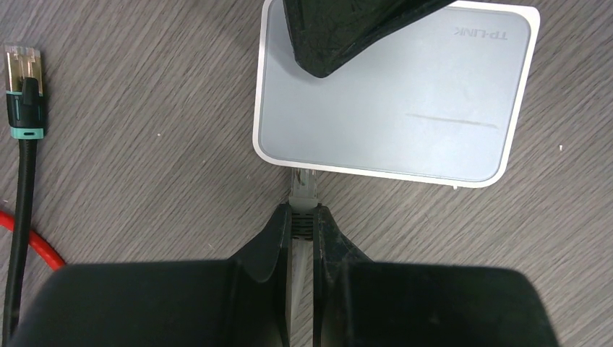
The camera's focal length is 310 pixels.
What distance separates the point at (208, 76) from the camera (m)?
about 0.147 m
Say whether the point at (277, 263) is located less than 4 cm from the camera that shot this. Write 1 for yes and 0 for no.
0
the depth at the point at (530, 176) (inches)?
about 5.7 in
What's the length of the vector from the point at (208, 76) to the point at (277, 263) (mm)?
about 104 mm
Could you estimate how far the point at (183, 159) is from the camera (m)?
about 0.156 m
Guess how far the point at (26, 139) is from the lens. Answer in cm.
about 14.9 cm
